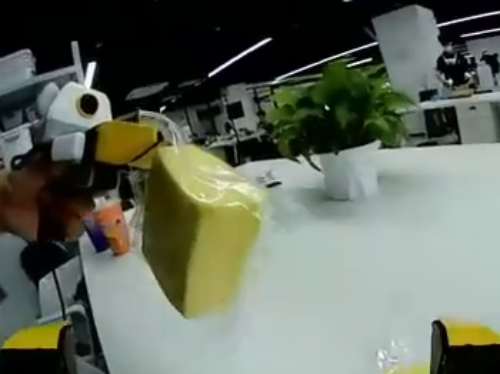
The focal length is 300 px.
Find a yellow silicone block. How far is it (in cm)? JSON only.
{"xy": [202, 214], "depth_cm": 14.2}
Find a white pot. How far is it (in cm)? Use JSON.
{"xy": [352, 174], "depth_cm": 68.3}
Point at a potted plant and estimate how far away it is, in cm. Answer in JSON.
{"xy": [306, 124], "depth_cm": 67.9}
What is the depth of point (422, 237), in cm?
43.7
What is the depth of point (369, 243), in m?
0.484
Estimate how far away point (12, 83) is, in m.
1.556
